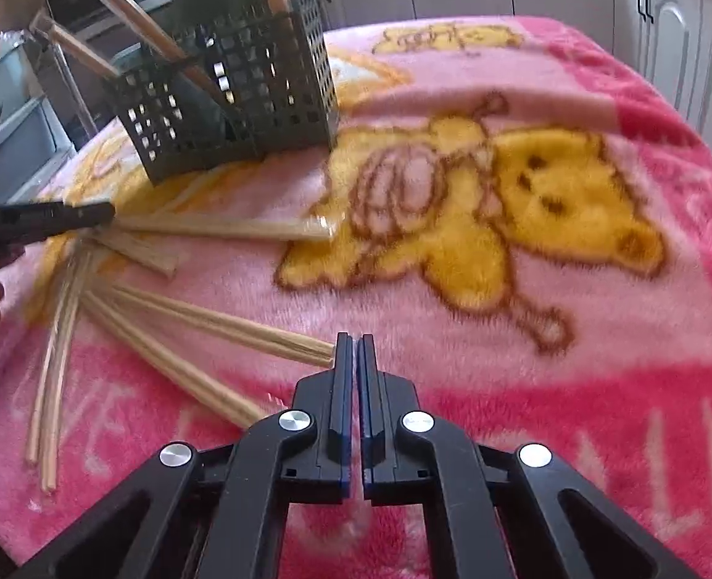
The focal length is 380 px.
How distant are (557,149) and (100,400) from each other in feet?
1.022

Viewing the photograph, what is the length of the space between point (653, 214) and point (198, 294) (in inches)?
10.19

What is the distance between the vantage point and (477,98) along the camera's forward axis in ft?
0.867

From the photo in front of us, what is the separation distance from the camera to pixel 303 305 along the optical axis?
176 millimetres

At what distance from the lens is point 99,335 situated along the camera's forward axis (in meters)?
0.190

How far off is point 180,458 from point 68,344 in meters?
0.187

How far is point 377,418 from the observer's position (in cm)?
8.6

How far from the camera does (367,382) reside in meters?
0.101

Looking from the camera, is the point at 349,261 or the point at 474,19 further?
the point at 474,19

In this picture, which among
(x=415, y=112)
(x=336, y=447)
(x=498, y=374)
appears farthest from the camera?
(x=415, y=112)

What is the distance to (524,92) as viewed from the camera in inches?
9.85

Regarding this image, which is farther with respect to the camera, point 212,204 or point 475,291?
point 212,204

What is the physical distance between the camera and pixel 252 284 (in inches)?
7.52

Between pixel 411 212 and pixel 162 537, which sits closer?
pixel 162 537

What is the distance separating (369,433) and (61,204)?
261 mm

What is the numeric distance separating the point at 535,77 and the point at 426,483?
37.1 cm

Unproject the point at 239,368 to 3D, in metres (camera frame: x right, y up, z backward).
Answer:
(-0.051, -0.036, -0.159)

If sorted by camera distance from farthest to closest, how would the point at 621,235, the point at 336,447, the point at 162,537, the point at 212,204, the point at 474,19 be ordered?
the point at 474,19, the point at 212,204, the point at 621,235, the point at 336,447, the point at 162,537

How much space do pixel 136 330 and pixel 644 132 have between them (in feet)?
1.209

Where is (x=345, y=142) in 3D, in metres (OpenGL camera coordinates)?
(-0.008, 0.110, -0.270)

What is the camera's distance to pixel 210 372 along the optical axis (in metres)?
0.160

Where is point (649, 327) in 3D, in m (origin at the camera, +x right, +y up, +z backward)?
(0.124, -0.020, -0.125)

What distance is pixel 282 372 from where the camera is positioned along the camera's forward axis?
0.154 m
